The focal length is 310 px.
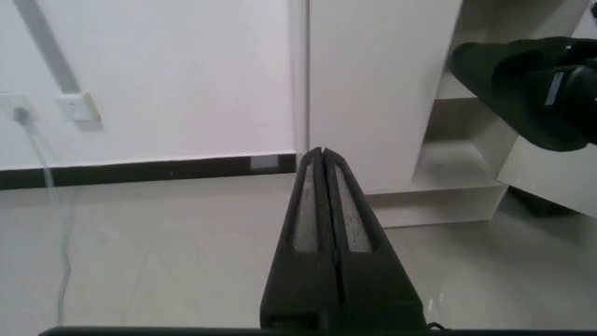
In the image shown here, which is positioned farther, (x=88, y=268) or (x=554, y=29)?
(x=88, y=268)

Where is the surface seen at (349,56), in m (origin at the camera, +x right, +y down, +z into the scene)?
(0.073, -0.162, 0.428)

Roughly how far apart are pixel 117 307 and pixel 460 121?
0.851 m

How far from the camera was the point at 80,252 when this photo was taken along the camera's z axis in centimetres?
64.2

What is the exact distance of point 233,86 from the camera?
26.37 inches

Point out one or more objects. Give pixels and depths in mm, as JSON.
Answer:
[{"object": "cabinet", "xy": [374, 93], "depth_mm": 467}, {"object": "black slippers", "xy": [527, 84], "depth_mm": 288}]

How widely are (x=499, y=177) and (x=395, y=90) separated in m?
0.318

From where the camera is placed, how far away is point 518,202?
0.736 metres

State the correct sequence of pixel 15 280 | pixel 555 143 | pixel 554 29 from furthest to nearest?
1. pixel 15 280
2. pixel 554 29
3. pixel 555 143

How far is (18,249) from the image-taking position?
65.0 centimetres

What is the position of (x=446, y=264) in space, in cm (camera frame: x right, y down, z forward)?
(30.7, 19.3, 62.0)

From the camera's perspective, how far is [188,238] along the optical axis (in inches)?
26.17

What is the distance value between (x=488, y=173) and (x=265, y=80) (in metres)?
0.516

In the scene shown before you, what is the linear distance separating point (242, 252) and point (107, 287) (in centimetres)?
26.7

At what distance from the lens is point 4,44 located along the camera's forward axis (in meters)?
0.584

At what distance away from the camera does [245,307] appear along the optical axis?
556 mm

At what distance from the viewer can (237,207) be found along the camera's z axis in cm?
72.3

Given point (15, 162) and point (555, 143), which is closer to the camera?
point (555, 143)
